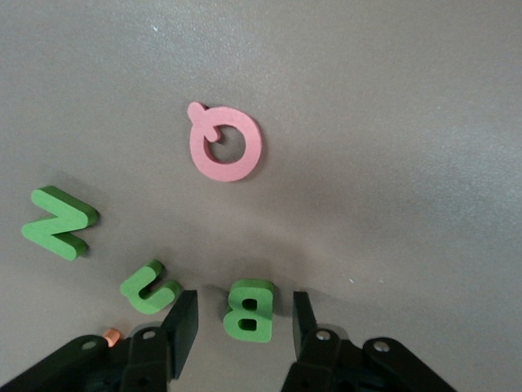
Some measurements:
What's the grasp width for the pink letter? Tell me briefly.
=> Maybe 3.2 cm.
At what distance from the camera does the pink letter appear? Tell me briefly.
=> Approximately 13.7 cm.
